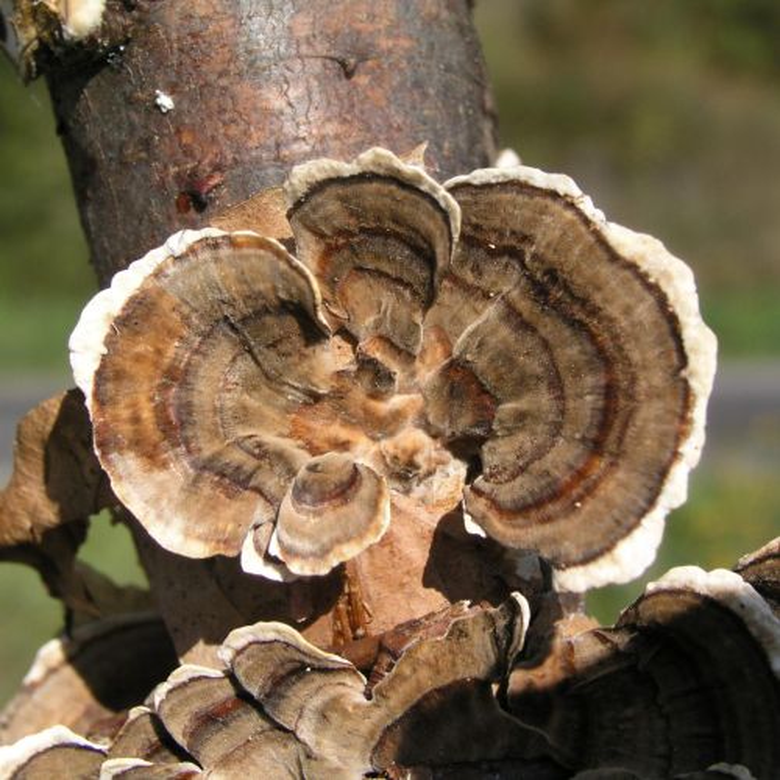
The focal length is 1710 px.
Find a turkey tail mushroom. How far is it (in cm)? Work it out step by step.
Location: (202, 384)
Edges: (183, 553), (217, 231)
Size in the image = sqrt((217 - 183)**2 + (553 - 231)**2) = 324 px
Physical size ~ 4.0 cm
Distance = focal length * physical size / size in the image = 1710 * 4.0 / 324 = 21.1 cm
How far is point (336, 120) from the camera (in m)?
0.23
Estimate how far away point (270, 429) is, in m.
0.22
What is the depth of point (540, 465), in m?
0.21
